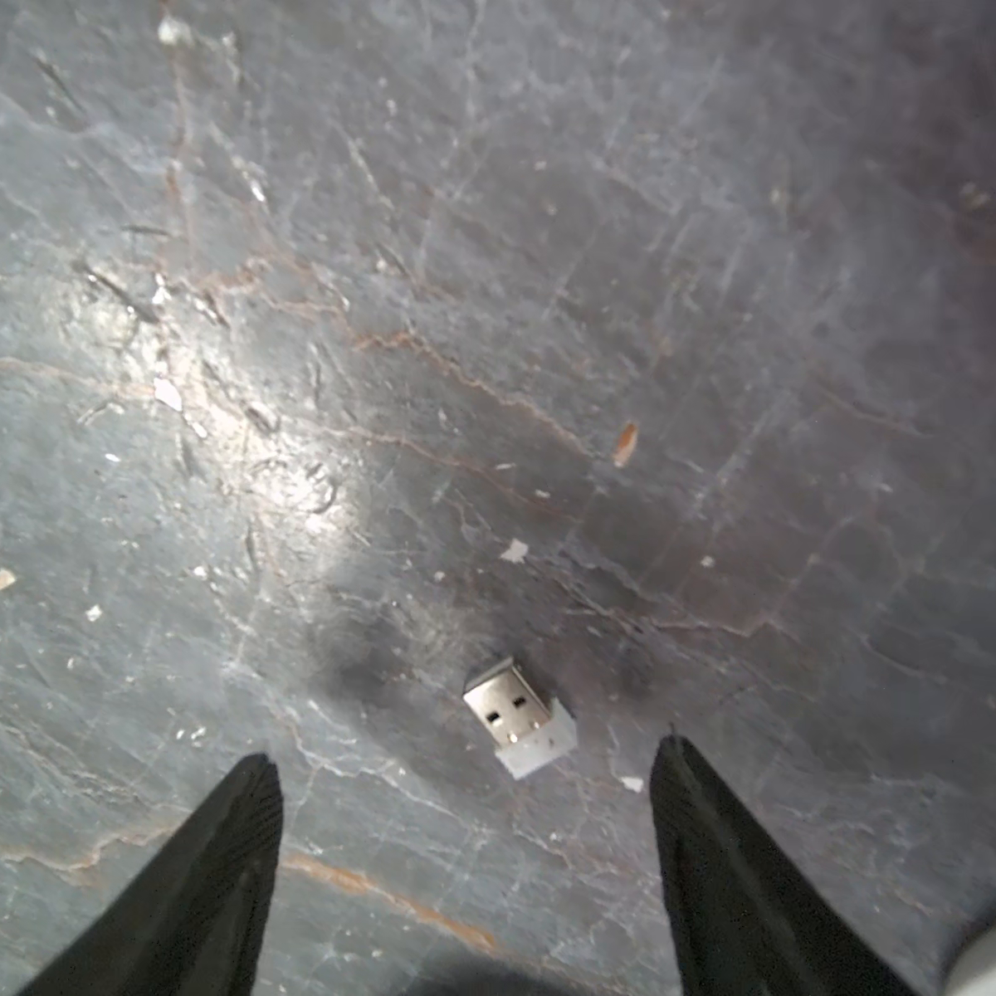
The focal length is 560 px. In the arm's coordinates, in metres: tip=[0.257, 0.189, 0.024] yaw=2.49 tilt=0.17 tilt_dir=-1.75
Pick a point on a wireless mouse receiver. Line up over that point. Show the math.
Wireless mouse receiver: pixel (519, 720)
Spot straight below the gripper: (464, 729)
Error right in the picture ≈ 0.010 m
Error up in the picture ≈ 0.003 m
Picture right, in the arm's axes = (cos(yaw), sin(yaw)) = (cos(2.49), sin(2.49)) = (-0.795, 0.606)
Picture up, in the arm's axes = (-sin(yaw), cos(yaw)) = (-0.606, -0.795)
Move = error right × picture right + error up × picture up = 0.010 × (-0.795, 0.606) + 0.003 × (-0.606, -0.795) = (-0.010, 0.004) m
Goal = tip + move = (0.257, 0.189) + (-0.010, 0.004) = (0.247, 0.193) m
Distance to move = √((-0.010)² + 0.004²) = 0.011 m
Lined up before moving (within 0.02 m)? 0.011 < 0.02, so yes
